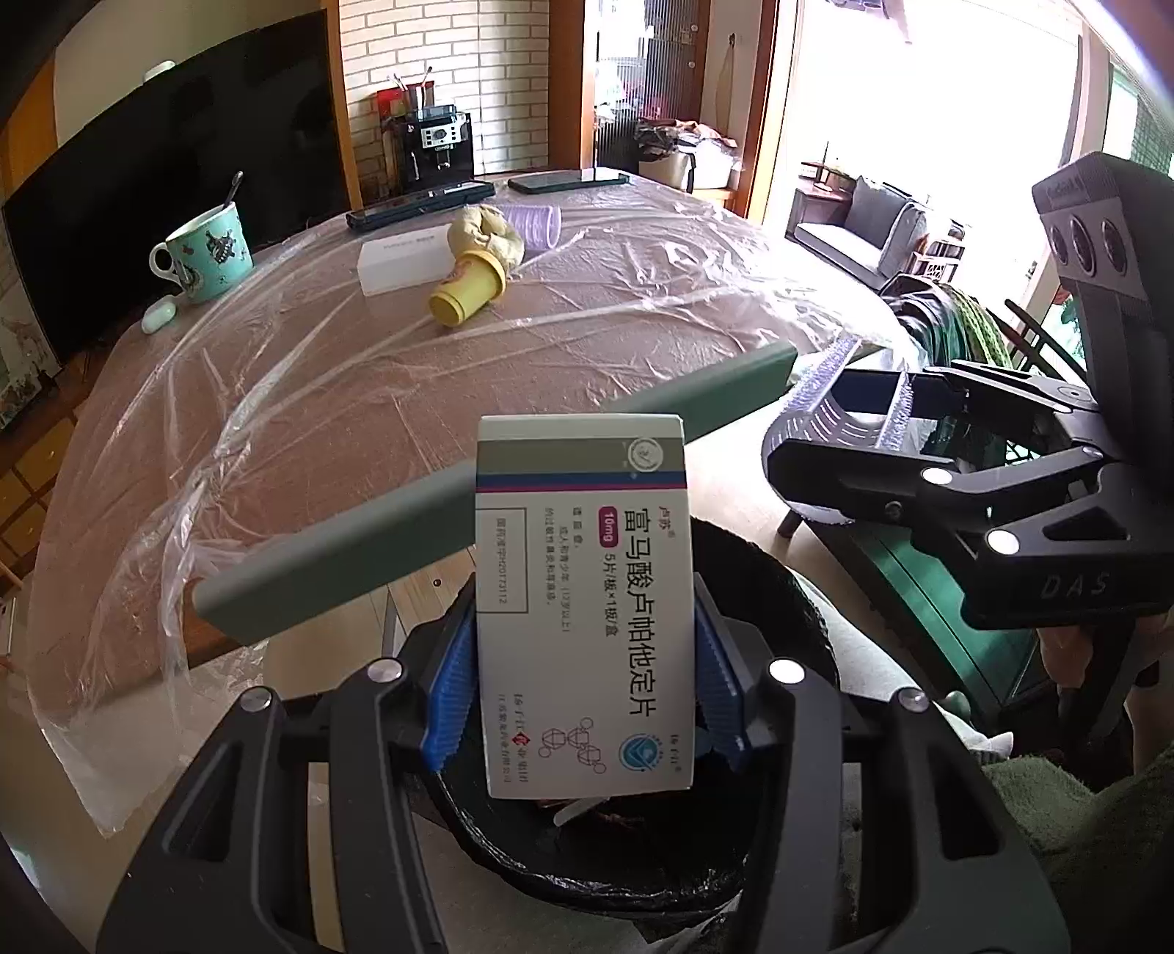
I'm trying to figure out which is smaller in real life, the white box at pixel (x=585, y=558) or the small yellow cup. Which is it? small yellow cup
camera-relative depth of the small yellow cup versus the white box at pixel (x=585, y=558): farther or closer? farther
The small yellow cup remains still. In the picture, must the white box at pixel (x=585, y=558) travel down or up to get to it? up
